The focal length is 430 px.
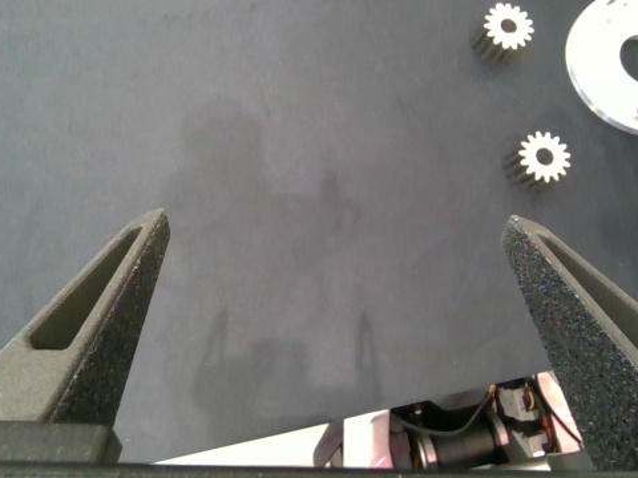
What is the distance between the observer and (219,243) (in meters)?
0.329

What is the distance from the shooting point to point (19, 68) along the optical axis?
333mm

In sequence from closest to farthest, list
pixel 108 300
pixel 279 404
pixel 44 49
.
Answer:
pixel 108 300
pixel 279 404
pixel 44 49

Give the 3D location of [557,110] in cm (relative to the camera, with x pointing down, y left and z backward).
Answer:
(-11.2, -20.7, -38.1)

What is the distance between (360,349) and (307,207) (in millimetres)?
117

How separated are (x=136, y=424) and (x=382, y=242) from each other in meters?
0.225

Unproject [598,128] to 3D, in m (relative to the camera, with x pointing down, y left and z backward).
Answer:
(-0.097, -0.243, -0.383)

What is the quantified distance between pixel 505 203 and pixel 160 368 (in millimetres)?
300

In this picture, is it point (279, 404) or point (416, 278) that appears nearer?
point (279, 404)

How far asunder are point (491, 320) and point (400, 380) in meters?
0.086

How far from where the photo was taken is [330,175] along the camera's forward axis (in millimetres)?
349

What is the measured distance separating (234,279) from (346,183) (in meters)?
0.116

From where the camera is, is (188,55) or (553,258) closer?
(553,258)

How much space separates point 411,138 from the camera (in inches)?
14.25

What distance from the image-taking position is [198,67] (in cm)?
35.2

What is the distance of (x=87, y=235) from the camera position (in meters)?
0.317

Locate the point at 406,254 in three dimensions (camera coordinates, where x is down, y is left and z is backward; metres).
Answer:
(0.012, -0.068, -0.344)

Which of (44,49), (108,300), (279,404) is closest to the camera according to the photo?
(108,300)

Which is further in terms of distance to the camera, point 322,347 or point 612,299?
point 322,347

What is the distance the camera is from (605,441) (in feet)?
0.279

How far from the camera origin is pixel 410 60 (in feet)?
1.229

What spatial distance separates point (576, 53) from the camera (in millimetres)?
386

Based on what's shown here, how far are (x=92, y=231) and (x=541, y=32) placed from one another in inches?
16.53
